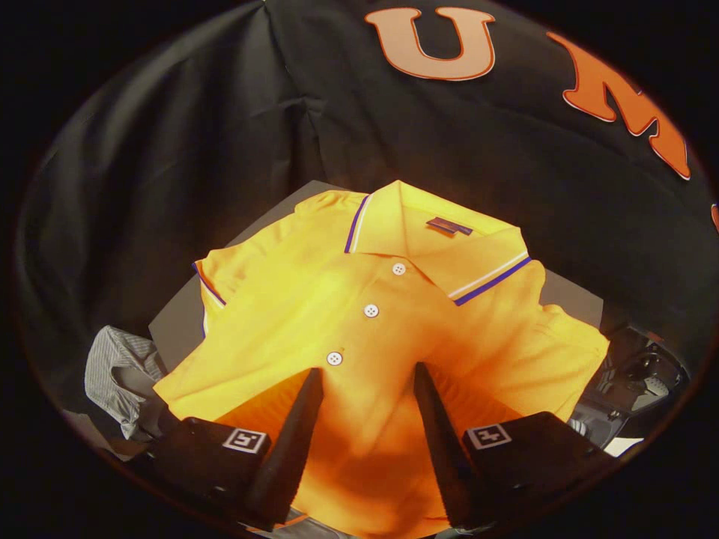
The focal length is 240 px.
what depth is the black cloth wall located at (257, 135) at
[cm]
49.8 cm from the camera.

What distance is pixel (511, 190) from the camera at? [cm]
51.2 cm.

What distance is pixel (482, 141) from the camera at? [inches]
Roughly 17.9 in.

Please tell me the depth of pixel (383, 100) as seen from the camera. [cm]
Depth: 50.4 cm.

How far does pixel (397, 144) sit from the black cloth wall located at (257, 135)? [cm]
It's about 39.7 cm.

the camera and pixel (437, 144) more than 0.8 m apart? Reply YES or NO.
NO

